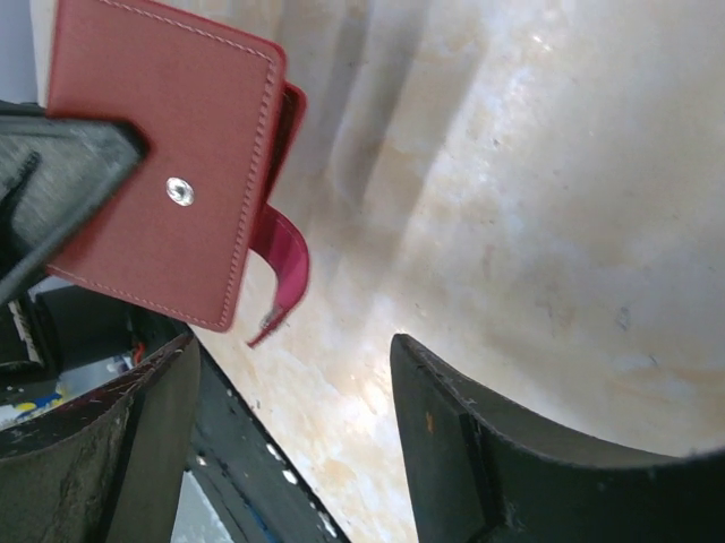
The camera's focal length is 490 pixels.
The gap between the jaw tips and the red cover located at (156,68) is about 8.9 cm.
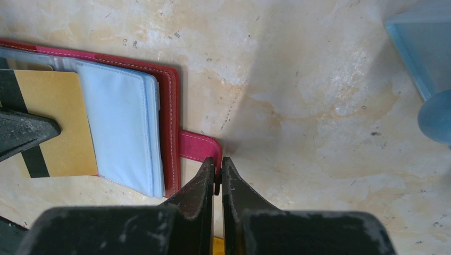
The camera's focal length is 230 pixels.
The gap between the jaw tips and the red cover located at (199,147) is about 1.7 cm.
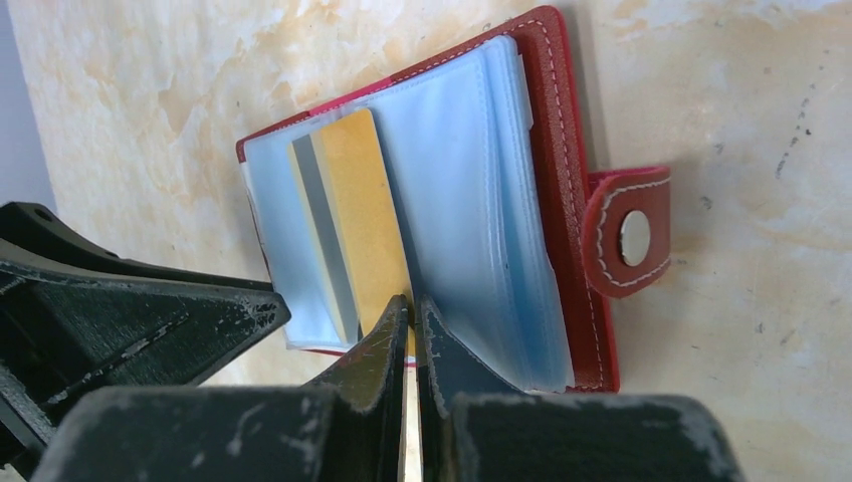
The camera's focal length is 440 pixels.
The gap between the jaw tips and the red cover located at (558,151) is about 7.0 cm.
